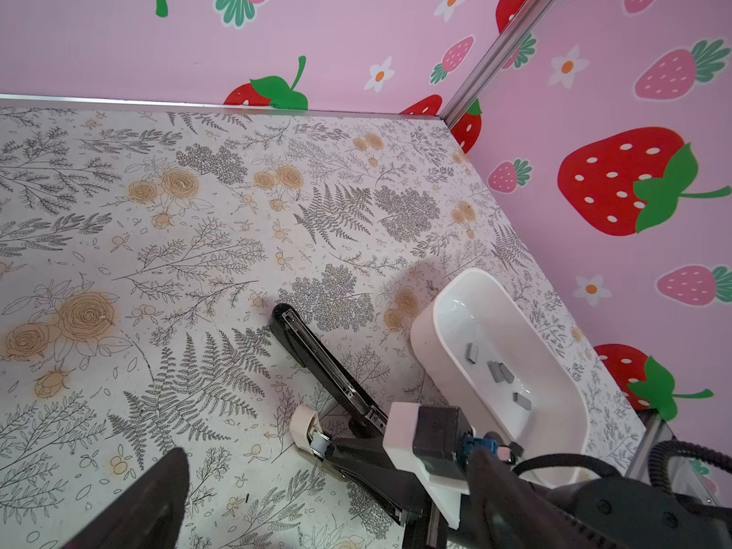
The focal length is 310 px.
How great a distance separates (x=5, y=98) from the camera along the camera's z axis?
0.291 m

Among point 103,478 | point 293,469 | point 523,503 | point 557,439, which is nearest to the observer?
point 523,503

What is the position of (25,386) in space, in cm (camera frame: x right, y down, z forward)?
(-26.6, 8.1, 20.6)

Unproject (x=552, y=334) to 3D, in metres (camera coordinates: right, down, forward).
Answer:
(0.333, 0.104, 0.597)

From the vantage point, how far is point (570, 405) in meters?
0.447

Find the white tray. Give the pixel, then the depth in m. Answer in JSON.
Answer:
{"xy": [427, 327], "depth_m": 0.378}

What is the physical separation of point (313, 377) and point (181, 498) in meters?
0.253

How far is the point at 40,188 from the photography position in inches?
10.58

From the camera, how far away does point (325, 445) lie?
27.9 centimetres

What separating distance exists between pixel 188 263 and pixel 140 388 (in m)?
0.125

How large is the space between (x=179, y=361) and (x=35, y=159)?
24.5 centimetres

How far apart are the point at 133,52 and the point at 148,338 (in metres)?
0.323

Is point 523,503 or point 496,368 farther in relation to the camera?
point 496,368

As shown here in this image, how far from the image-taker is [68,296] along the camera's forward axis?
24.4cm

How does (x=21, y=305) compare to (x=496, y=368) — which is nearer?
(x=21, y=305)

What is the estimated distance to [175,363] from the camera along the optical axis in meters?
0.265

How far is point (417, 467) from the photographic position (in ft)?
0.622

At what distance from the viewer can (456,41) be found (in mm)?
631
